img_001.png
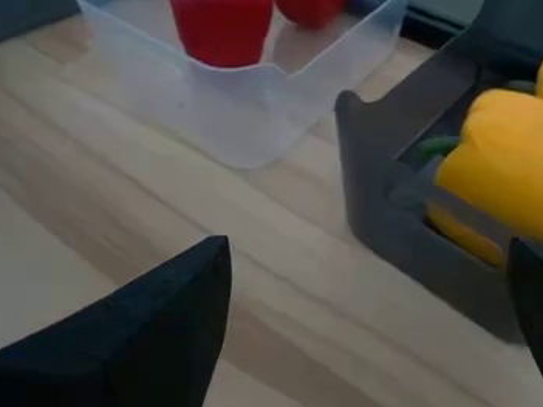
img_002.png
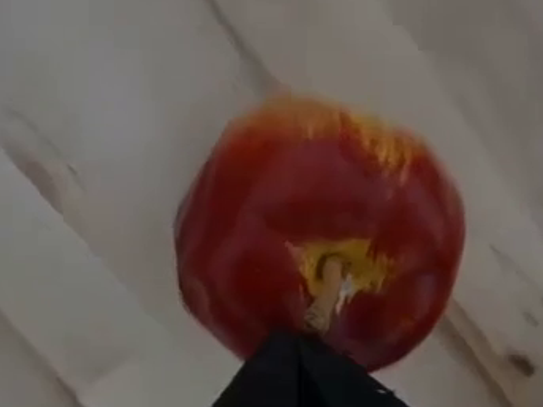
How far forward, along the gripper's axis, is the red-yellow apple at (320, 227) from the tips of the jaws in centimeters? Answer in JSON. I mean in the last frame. {"answer_cm": 1.3}
